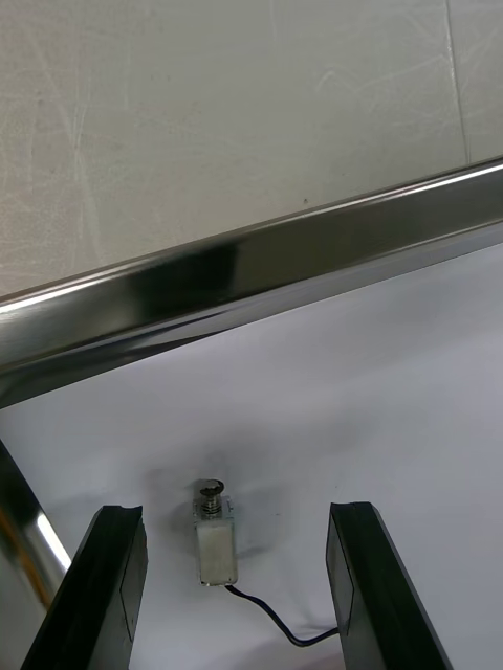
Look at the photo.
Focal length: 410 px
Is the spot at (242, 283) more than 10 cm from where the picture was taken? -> Nope.
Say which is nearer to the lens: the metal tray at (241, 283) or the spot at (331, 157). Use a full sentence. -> Weighing the metal tray at (241, 283) against the spot at (331, 157) for camera distance, the nearer is the metal tray at (241, 283).
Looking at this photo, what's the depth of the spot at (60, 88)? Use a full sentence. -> Along the camera's viewing axis, the spot at (60, 88) is 8.9 cm out.
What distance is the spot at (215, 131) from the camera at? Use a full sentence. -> The depth of the spot at (215, 131) is 9.5 cm.
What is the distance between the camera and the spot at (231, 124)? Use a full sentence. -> In this image, the depth of the spot at (231, 124) is roughly 9.6 cm.
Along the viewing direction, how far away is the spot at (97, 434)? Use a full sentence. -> Along the camera's viewing axis, the spot at (97, 434) is 10.6 cm out.
